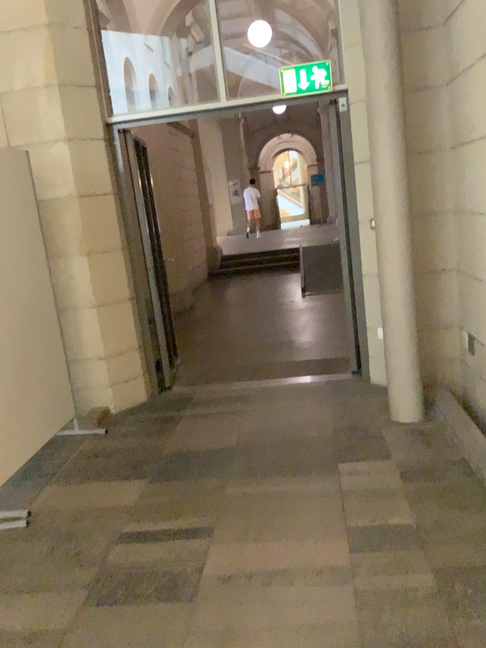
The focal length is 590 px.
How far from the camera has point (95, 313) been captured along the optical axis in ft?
14.3

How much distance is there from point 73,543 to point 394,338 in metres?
2.17

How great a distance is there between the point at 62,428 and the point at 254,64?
2.98 meters

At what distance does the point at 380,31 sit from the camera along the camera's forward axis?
3.30 metres

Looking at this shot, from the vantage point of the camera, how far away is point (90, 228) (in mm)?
4312

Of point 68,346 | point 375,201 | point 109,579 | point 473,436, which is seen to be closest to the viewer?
point 109,579

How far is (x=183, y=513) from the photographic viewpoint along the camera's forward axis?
2.87 metres

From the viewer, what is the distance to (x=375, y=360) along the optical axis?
14.3 ft

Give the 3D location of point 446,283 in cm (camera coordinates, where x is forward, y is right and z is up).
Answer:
(388, 136, 27)

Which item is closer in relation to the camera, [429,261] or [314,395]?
[429,261]

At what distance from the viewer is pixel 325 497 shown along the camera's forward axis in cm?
287

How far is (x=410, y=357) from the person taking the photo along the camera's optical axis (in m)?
3.70

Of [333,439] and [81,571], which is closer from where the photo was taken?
[81,571]

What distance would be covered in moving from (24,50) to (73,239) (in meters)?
1.32

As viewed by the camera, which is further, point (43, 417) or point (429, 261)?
point (429, 261)

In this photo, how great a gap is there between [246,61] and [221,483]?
307 cm

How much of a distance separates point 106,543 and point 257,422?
4.84 ft

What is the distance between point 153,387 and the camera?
4843 millimetres

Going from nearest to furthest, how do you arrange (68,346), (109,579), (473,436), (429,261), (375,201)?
(109,579) → (473,436) → (375,201) → (429,261) → (68,346)

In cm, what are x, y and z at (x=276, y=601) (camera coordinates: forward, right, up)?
(218, 12, -102)

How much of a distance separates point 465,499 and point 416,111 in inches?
102

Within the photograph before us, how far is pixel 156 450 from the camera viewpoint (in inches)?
145

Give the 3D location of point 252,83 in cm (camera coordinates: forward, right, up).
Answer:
(428, 7, 177)
